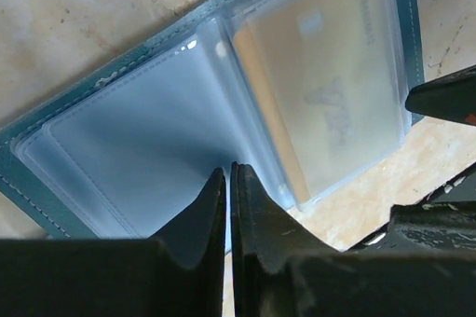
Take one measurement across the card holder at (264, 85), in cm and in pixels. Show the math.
Actual span ≈ 15.8 cm
Edges: (51, 233), (415, 4)
Span in the image = √((415 - 51)² + (233 - 4)²) = 430 px
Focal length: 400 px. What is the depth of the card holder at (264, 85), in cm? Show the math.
Distance = focal length × actual span / span in the image = 400 × 15.8 / 430 = 14.7 cm
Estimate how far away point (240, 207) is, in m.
0.105
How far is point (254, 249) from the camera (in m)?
0.078
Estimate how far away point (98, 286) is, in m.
0.032
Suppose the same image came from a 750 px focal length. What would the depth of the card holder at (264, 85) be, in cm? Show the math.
Distance = focal length × actual span / span in the image = 750 × 15.8 / 430 = 27.6 cm
